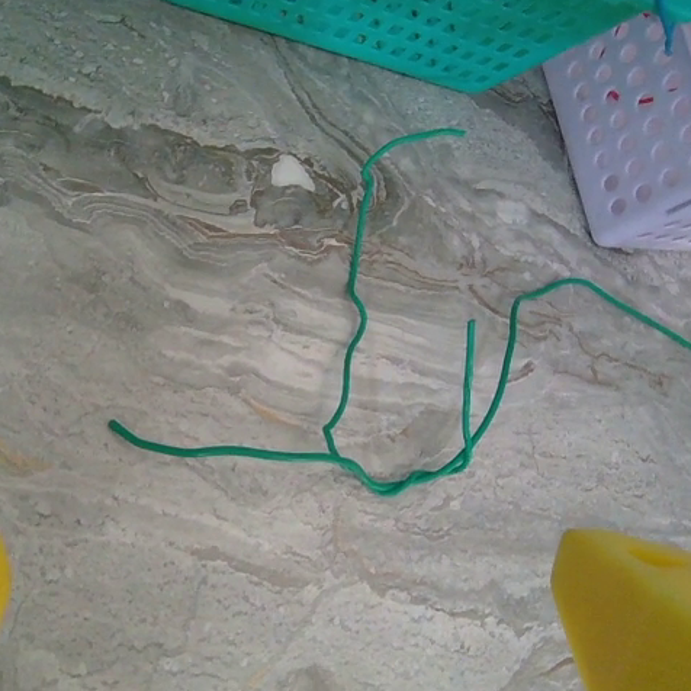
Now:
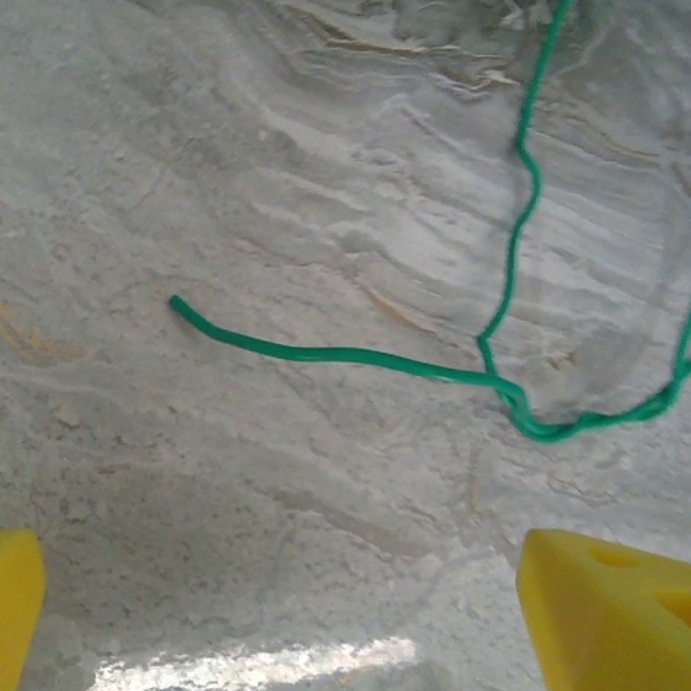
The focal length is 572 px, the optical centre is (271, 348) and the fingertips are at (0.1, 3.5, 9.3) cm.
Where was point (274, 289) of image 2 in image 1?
[181, 408]
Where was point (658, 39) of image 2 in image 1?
[448, 201]
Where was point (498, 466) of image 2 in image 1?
[356, 517]
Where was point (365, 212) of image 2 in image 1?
[242, 347]
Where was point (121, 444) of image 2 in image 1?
[80, 525]
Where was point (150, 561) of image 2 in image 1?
[104, 605]
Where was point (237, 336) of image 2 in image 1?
[154, 444]
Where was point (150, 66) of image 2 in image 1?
[87, 268]
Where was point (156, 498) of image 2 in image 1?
[106, 561]
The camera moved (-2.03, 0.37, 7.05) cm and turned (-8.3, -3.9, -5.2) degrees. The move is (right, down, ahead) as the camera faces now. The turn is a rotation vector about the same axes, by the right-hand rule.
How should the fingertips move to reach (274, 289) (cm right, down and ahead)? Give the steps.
Same point in image 1: (181, 408)
Lens distortion: small
With the camera's turn undone = (181, 408) rotated by (8.3, 3.9, 5.2) degrees = (220, 318)
Parallax in x = 220 − 274 = -54 px
Pixels from centre = 220 − 271 = -51 px
Depth = (focal length × move right − pixels from centre × move ahead) ÷ parallax = (572 × (-2.03) − (-51) × 7.05) ÷ (-54) = (-1161.16 − (-359.55)) ÷ (-54) = -801.61 ÷ (-54) = 14.8 cm
Right of the camera = (x − centre x) × depth ÷ focal length = (274 − 271) × 14.8 ÷ 572 = 0.1 cm
Down from the camera = (y − centre y) × depth ÷ focal length = (289 − 348) × 14.8 ÷ 572 = -1.5 cm
Offset = (right, down, depth) − fingertips = (0.1, -1.5, 14.8) − (0.1, 3.5, 9.3) = (0.0, -5.0, 5.5) cm
Between the fingers? no
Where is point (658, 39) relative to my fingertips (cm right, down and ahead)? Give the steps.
Same point in image 1: (448, 201)
Lens distortion: small
With the camera's turn undone = (448, 201) rotated by (8.3, 3.9, 5.2) degrees = (519, 124)
Parallax in x = 519 − 658 = -139 px
Pixels from centre = 519 − 271 = 248 px
Depth = (focal length × move right − pixels from centre × move ahead) ÷ parallax = (572 × (-2.03) − 248 × 7.05) ÷ (-139) = (-1161.16 − 1748.4) ÷ (-139) = -2909.56 ÷ (-139) = 20.9 cm
Right of the camera ≈ 14.4 cm
Down from the camera ≈ -11.4 cm
Offset = (right, down, depth) − fingertips = (14.4, -11.4, 20.9) − (0.1, 3.5, 9.3) = (14.3, -14.9, 11.6) cm
Between the fingers? no
